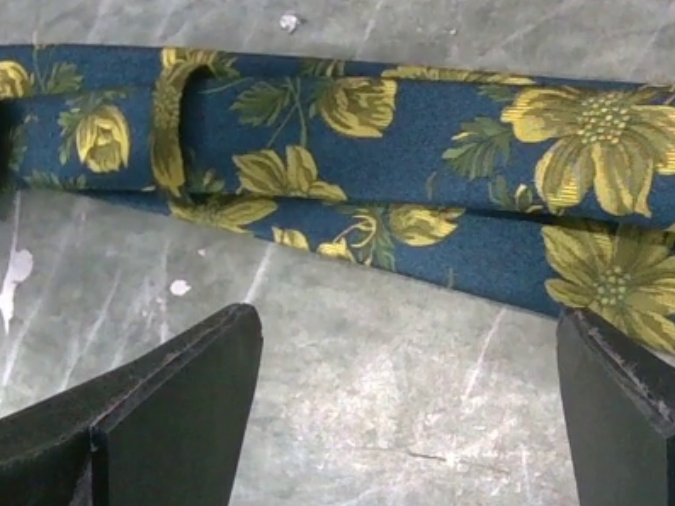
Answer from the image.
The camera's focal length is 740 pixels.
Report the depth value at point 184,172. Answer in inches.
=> 9.2 inches.
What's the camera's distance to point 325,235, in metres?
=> 0.219 metres.
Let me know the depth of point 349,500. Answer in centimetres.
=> 22.4 centimetres.
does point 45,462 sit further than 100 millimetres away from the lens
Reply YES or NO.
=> NO.
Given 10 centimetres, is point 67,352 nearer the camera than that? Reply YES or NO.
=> NO.
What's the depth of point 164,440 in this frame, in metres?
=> 0.103 metres.
